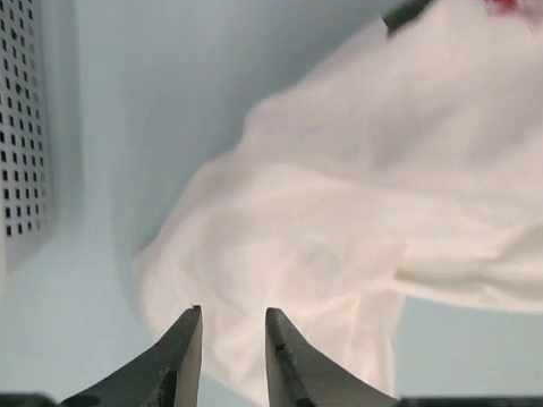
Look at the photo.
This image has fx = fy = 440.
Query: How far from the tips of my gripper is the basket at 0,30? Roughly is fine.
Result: 0.22 m
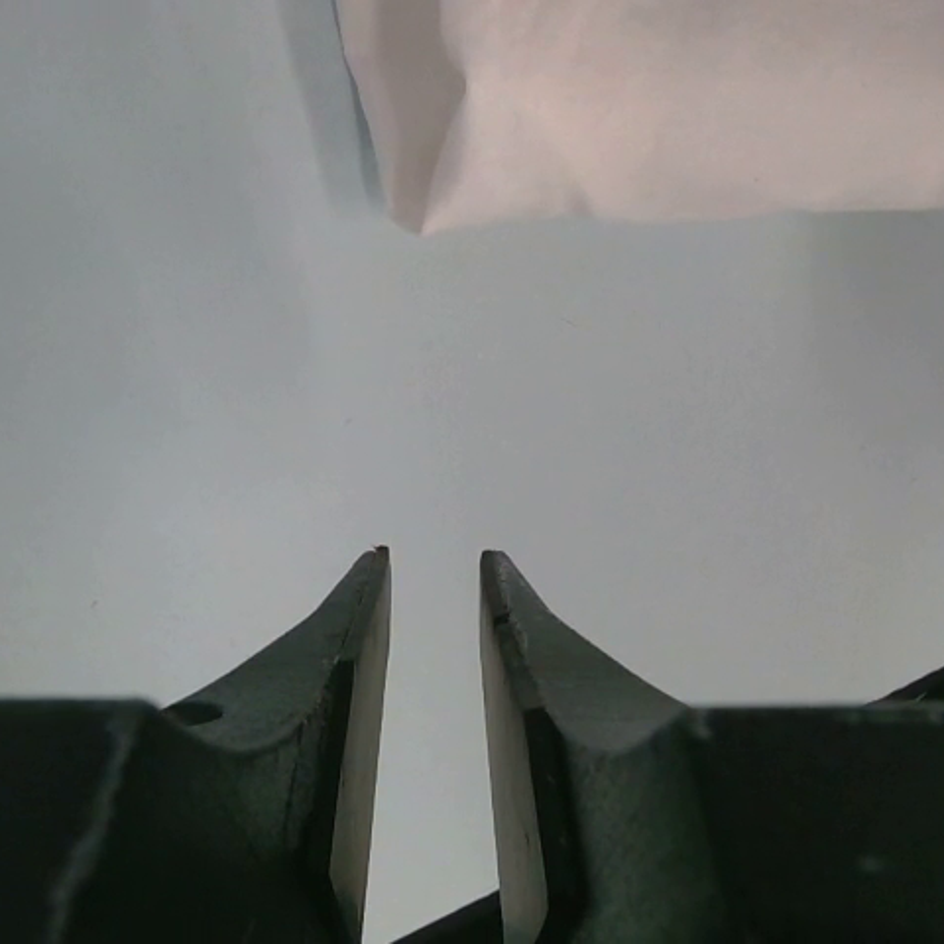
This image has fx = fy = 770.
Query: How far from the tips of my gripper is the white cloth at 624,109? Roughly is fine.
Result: 0.13 m
